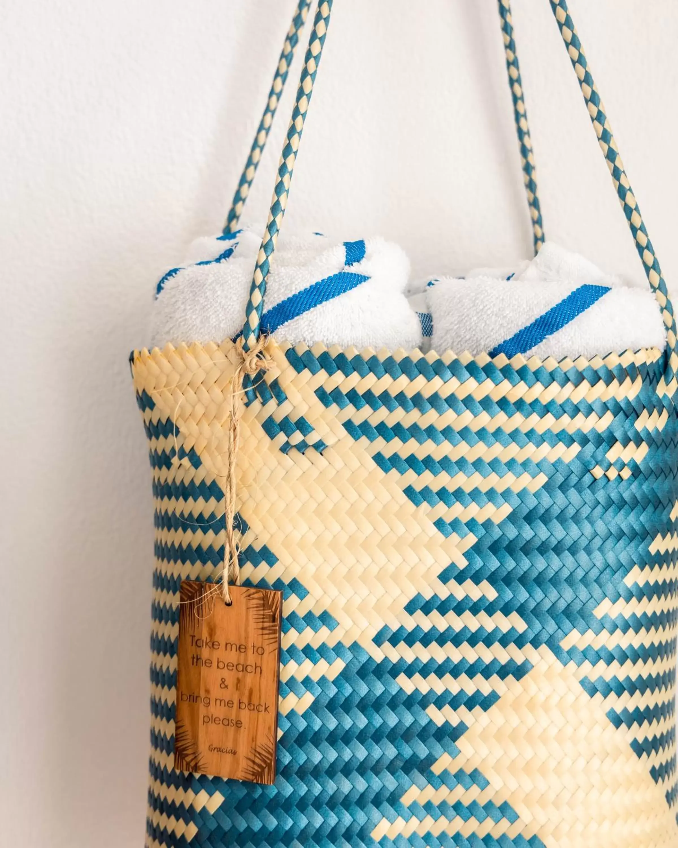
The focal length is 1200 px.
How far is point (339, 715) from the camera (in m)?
0.613
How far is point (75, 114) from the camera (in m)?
0.766
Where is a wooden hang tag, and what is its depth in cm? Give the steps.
Location: (227, 682)
Edge pixels: (227, 777), (230, 587)
Span in the image = √((230 - 227)² + (777 - 587)²) = 190 px
Actual span ≈ 9.6 cm
Depth = focal length × actual span / span in the image = 1200 × 9.6 / 190 = 60.6 cm
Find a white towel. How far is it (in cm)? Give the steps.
Location: (293, 292)
Edge pixels: (158, 292), (405, 297)
Span in the image = √((405 - 158)² + (297 - 292)²) = 247 px
Actual span ≈ 13.2 cm
Depth = focal length × actual span / span in the image = 1200 × 13.2 / 247 = 64.1 cm
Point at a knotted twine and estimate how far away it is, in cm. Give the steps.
Location: (236, 410)
Edge pixels: (224, 601), (262, 334)
Span in the image = √((262 - 224)² + (601 - 334)²) = 270 px
Actual span ≈ 13.8 cm
Depth = focal length × actual span / span in the image = 1200 × 13.8 / 270 = 61.3 cm
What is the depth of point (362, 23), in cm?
79.4
